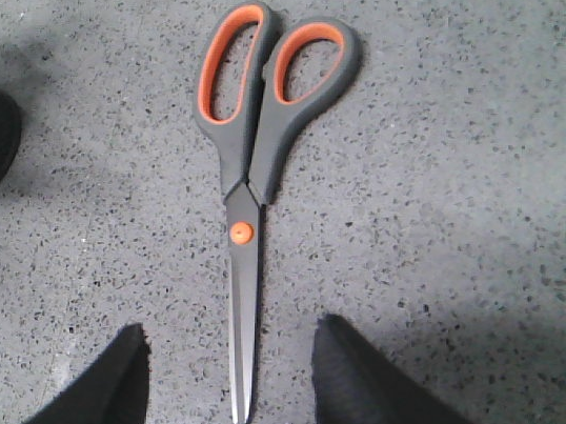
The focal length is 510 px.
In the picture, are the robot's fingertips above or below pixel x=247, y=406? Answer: above
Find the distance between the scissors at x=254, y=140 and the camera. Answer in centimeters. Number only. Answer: 24.1
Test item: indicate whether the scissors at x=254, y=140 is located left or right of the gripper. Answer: right
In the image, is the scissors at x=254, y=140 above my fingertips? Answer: yes
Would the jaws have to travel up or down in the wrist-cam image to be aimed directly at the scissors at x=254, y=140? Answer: up
